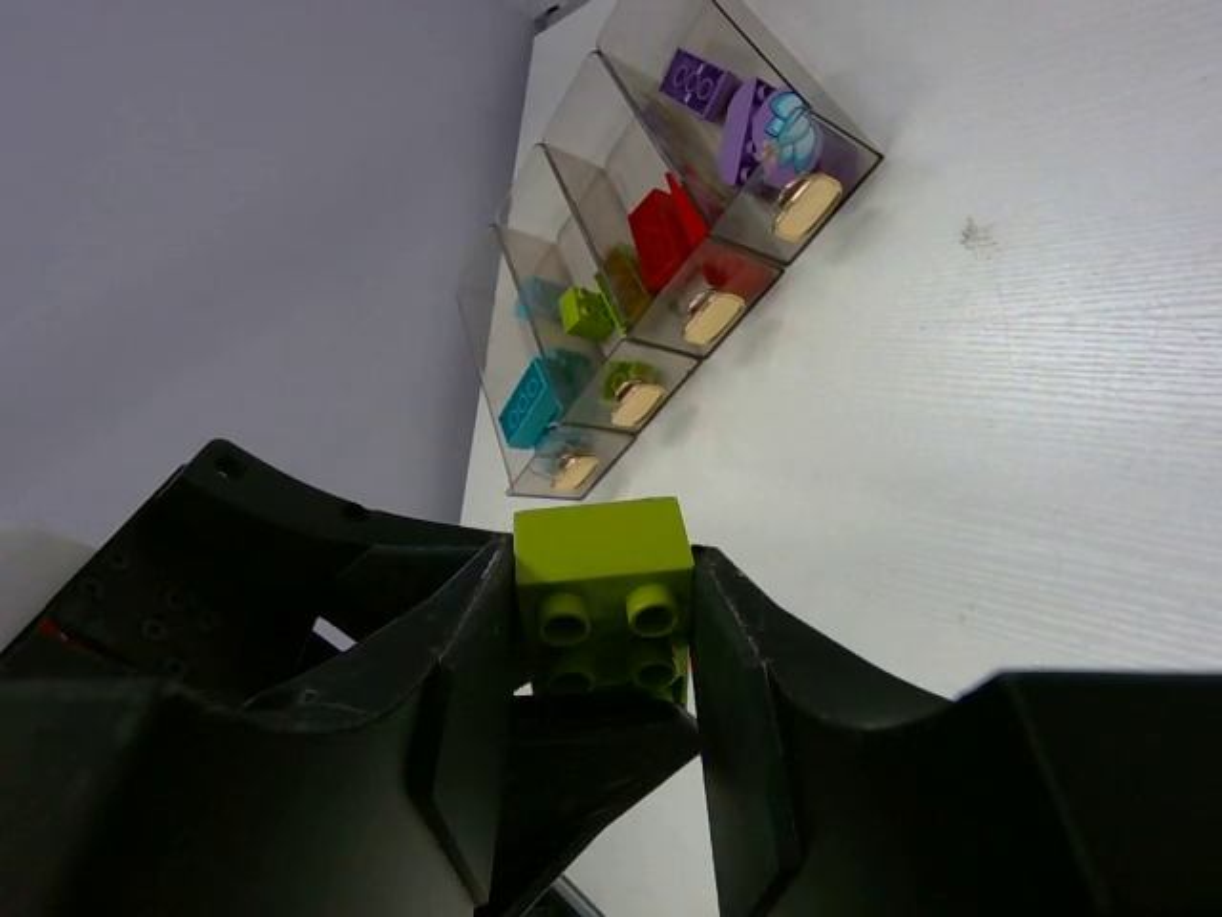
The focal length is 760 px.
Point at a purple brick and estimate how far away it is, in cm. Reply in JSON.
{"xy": [694, 81], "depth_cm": 49.2}
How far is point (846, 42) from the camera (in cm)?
42.4
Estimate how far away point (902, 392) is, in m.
0.37
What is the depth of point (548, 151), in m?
0.56
